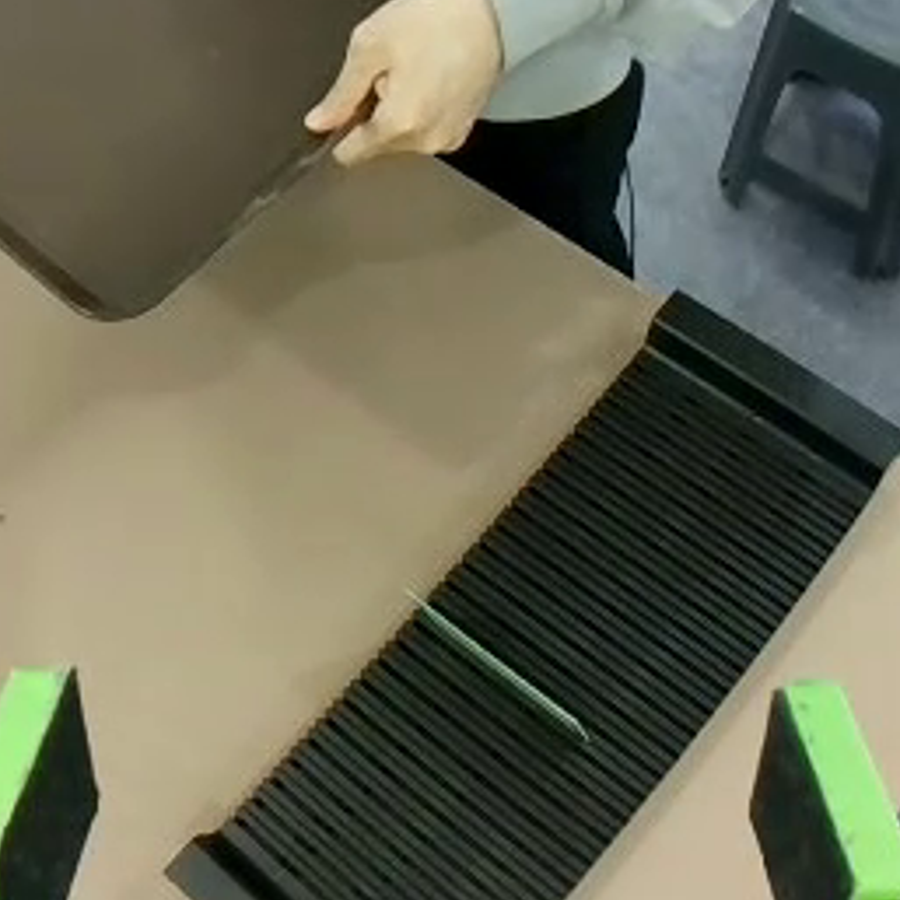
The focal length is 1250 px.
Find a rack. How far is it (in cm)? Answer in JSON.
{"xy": [621, 565], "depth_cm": 73.5}
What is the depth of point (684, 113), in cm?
201.9
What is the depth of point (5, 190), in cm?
70.4
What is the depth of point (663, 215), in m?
1.930
